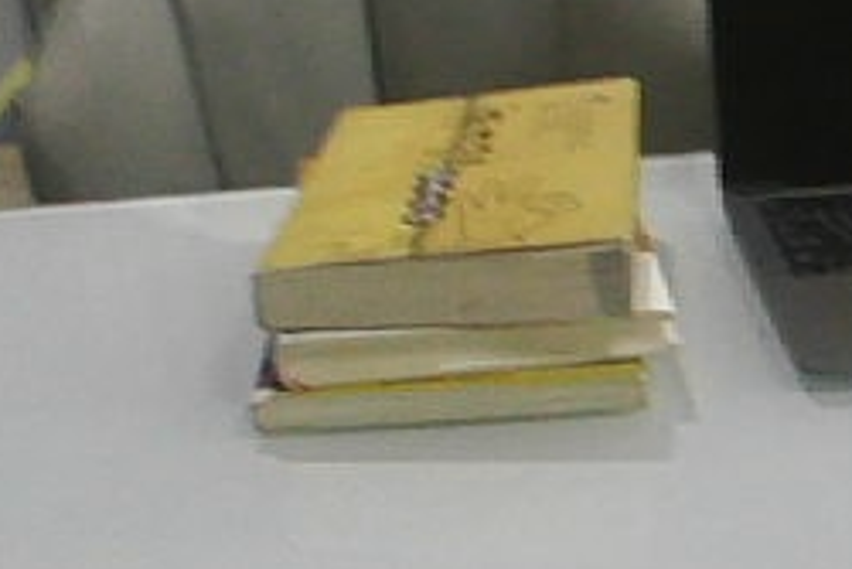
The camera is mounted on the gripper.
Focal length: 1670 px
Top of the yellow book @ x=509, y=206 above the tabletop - 2.9 in.
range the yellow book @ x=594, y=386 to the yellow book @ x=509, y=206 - 3.2 in.
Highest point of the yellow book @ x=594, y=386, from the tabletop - 0.6 in.
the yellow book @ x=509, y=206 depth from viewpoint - 26.1 in.
